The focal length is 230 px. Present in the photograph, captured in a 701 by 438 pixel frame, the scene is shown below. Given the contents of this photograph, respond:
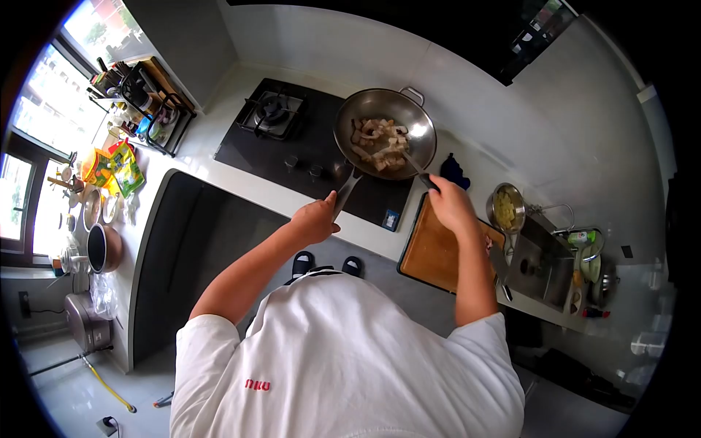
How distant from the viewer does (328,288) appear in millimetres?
403

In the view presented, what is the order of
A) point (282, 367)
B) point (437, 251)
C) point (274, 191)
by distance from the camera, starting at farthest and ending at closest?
point (274, 191)
point (437, 251)
point (282, 367)

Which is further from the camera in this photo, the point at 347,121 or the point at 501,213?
the point at 501,213

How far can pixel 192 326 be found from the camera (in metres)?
0.271

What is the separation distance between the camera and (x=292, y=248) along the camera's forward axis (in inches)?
16.18

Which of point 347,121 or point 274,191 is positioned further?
point 274,191

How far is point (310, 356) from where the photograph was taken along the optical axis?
0.753 feet

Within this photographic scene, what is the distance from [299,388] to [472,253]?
0.357m

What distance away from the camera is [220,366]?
20.7cm

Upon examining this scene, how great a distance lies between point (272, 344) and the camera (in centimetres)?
24.4

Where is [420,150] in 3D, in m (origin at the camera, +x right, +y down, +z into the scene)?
(0.258, -0.259, 0.669)

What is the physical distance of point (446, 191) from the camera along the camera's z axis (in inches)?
16.11

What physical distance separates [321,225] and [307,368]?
289mm

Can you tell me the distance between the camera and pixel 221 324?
0.285m

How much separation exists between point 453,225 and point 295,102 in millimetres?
764

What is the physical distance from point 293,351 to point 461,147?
0.919 m

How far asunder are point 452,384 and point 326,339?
0.169 metres

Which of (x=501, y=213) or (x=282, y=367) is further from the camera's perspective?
(x=501, y=213)

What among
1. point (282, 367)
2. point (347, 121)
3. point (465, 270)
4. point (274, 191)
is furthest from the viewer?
point (274, 191)

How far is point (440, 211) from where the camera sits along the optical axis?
0.414 meters

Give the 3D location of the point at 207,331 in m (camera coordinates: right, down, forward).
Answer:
(-0.197, 0.151, 0.262)

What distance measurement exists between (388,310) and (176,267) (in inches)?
49.03

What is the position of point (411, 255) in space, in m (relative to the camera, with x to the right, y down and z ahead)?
(0.242, 0.090, 0.743)
